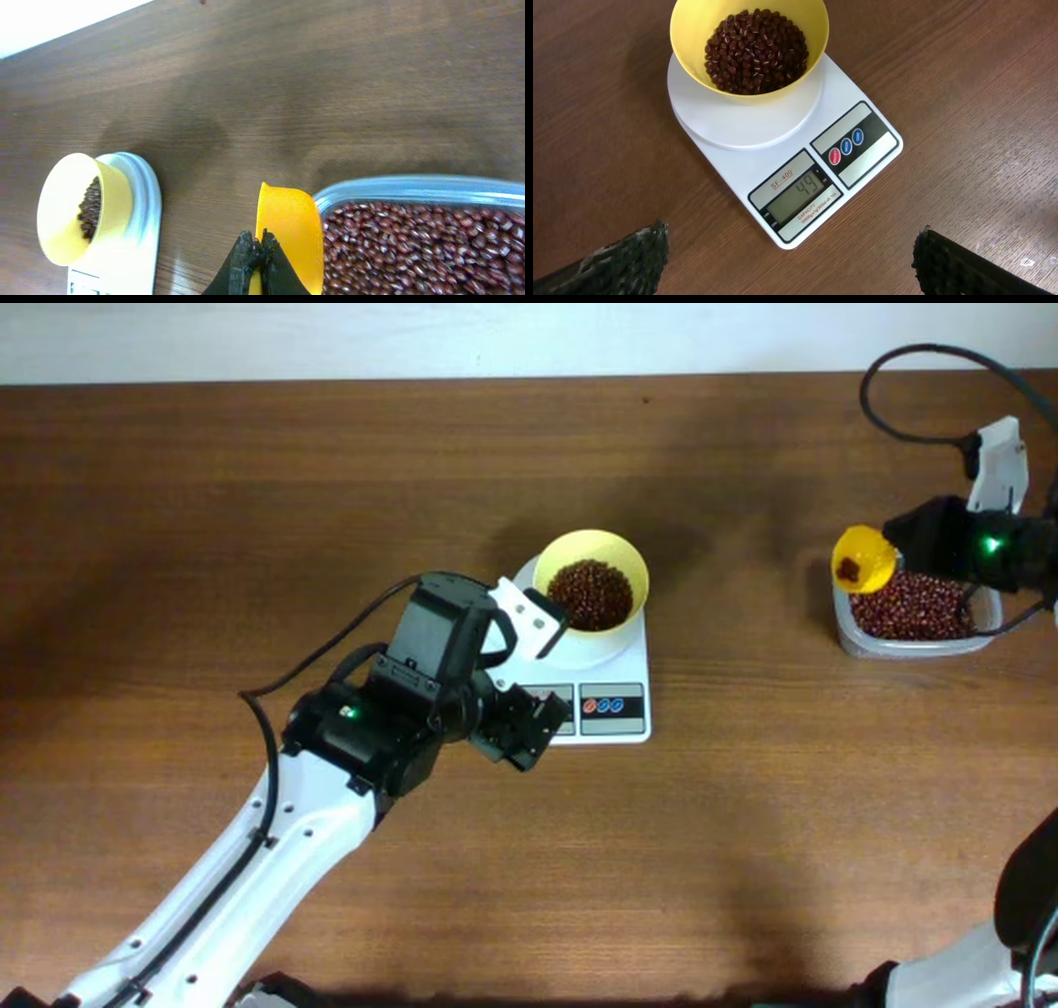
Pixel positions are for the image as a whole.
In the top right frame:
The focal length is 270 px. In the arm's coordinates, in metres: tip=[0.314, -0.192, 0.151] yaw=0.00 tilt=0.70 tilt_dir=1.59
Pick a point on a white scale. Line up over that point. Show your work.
White scale: at (742, 127)
Spot straight below the gripper: (797, 226)
Offset right in the picture ≈ -0.048 m
Offset up in the picture ≈ 0.083 m
Picture right, in the arm's axes = (cos(yaw), sin(yaw)) = (cos(0.00), sin(0.00)) = (1.000, 0.000)
Picture up, in the arm's axes = (-sin(yaw), cos(yaw)) = (0.000, 1.000)
Move = offset right · picture right + offset up · picture up = -0.048 · (1.000, 0.000) + 0.083 · (0.000, 1.000) = (-0.048, 0.083) m
Target = tip + move = (0.314, -0.192) + (-0.048, 0.083) = (0.266, -0.109) m
Length of the move = √((-0.048)² + 0.083²) = 0.096 m
Lined up to begin with (within 0.02 m)? 0.096 ≥ 0.02, so no
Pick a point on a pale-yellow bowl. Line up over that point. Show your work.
Pale-yellow bowl: at (689, 33)
Spot straight below the gripper: (797, 226)
Offset right in the picture ≈ -0.088 m
Offset up in the picture ≈ 0.152 m
Picture right, in the arm's axes = (cos(yaw), sin(yaw)) = (cos(0.00), sin(0.00)) = (1.000, 0.000)
Picture up, in the arm's axes = (-sin(yaw), cos(yaw)) = (0.000, 1.000)
Move = offset right · picture right + offset up · picture up = -0.088 · (1.000, 0.000) + 0.152 · (0.000, 1.000) = (-0.088, 0.152) m
Target = tip + move = (0.314, -0.192) + (-0.088, 0.152) = (0.226, -0.040) m
Length of the move = √((-0.088)² + 0.152²) = 0.176 m
Lined up to begin with (within 0.02 m)? 0.176 ≥ 0.02, so no
